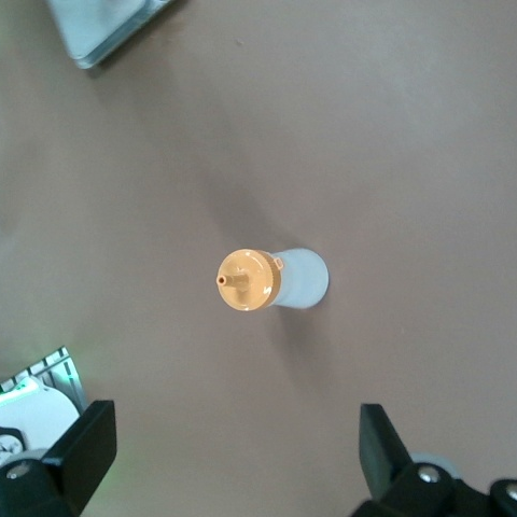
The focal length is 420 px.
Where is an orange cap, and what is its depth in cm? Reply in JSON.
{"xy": [248, 280], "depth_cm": 35.1}
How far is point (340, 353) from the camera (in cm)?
48.1
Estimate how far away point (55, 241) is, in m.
0.656
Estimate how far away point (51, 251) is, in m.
0.658
